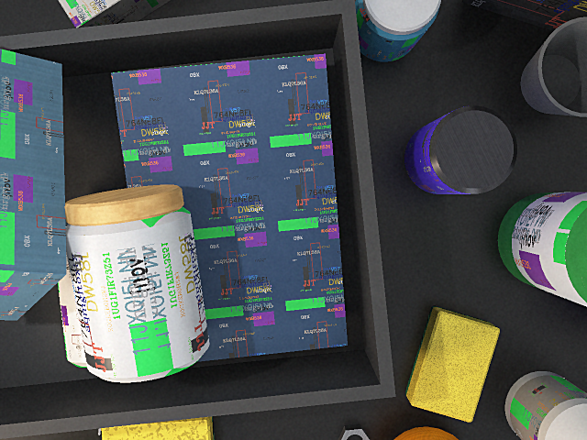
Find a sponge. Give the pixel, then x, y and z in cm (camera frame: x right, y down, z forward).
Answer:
(451, 364), at (14.0, 12.8, 59.7)

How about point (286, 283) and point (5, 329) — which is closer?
point (286, 283)

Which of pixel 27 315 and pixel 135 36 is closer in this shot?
pixel 135 36

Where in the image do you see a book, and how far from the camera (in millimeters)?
(247, 193), 531 millimeters

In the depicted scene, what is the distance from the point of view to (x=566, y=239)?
1.548ft

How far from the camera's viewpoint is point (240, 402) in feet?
1.675

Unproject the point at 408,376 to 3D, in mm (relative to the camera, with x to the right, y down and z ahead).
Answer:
(108, 146, 631)

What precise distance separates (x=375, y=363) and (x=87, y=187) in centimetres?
30.5

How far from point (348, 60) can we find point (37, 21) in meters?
0.307

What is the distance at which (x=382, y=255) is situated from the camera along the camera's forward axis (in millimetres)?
627

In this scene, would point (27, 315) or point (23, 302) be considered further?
point (27, 315)

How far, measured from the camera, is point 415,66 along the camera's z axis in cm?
62.0

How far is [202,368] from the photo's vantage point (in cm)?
62.2

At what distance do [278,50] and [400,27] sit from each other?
133 mm

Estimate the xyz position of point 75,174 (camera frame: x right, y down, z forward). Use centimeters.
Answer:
(-20.0, -4.2, 62.1)

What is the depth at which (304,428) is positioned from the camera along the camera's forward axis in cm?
63.3

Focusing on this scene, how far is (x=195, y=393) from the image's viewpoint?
0.539 meters

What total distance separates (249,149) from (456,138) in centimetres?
15.6

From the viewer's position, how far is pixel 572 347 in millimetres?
630
